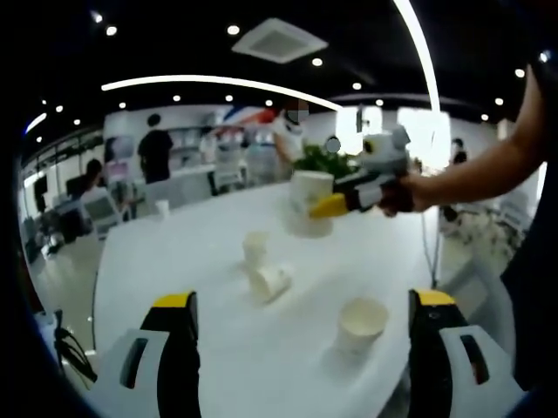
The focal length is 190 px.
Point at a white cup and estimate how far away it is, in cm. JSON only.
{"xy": [255, 243], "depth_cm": 46.5}
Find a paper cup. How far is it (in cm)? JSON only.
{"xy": [363, 317], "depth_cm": 21.7}
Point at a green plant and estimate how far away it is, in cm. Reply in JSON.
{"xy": [318, 158], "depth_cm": 91.8}
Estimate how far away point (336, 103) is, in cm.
615.5
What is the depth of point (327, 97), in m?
5.740
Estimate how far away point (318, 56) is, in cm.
317.5
